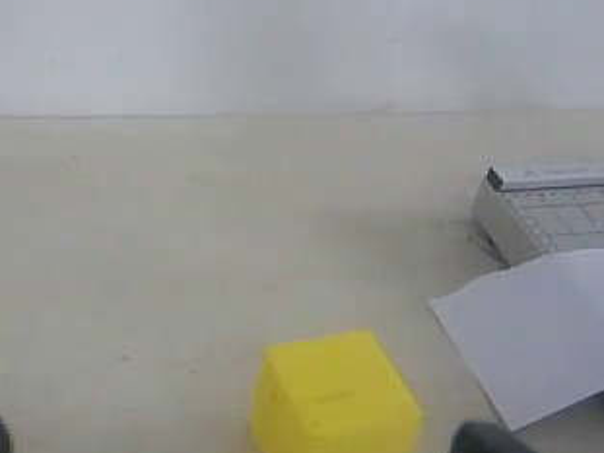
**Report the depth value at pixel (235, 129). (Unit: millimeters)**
742 mm.

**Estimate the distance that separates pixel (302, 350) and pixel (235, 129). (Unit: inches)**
12.1 in.

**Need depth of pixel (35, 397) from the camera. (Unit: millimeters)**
497 mm.

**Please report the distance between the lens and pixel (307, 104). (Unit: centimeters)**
77.3 cm.

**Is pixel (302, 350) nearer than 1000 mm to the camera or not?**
Yep.

